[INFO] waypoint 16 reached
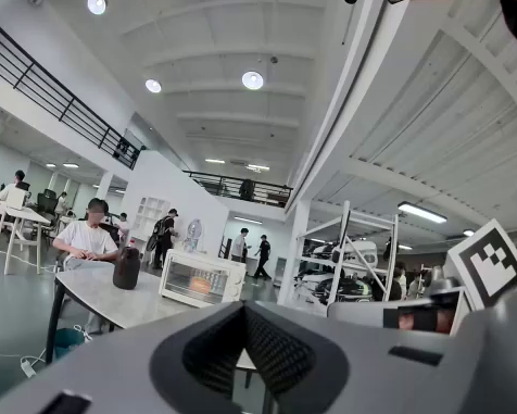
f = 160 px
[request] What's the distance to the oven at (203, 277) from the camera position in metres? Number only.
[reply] 0.78
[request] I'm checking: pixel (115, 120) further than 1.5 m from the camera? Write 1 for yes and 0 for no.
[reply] 1
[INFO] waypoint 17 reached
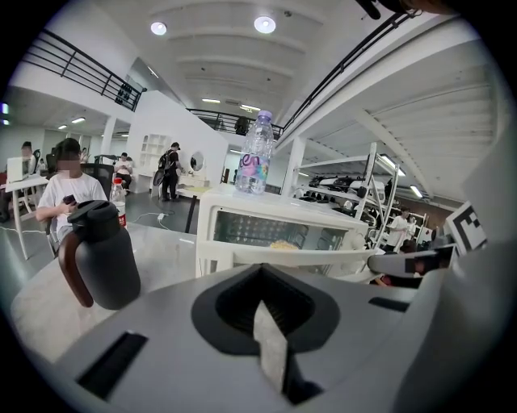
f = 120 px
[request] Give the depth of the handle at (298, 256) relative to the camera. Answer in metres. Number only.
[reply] 0.15
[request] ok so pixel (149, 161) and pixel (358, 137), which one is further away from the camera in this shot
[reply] pixel (149, 161)
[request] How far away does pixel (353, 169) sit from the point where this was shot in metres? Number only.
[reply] 1.45
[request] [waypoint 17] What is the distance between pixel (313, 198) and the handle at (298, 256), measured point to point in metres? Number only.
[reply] 2.32
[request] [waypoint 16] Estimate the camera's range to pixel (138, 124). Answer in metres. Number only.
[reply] 4.57
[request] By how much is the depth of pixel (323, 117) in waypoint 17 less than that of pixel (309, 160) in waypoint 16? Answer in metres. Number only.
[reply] 1.04
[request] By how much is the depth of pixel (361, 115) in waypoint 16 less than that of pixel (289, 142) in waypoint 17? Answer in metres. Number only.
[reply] 2.09
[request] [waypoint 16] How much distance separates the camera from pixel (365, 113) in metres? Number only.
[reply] 1.24
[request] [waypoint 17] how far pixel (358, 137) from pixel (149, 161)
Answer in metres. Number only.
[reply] 5.64
